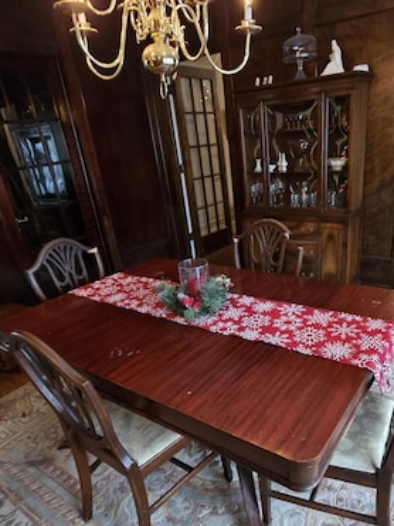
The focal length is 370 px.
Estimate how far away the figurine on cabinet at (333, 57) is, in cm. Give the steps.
Endpoints: (335, 39), (324, 76)
True size ≈ 27.4 cm
Size in pixels = √((335 − 324)² + (76 − 39)²) = 39 px
Depth = focal length × true size ÷ size in pixels = 370 × 27.4 ÷ 39 = 259.9 cm
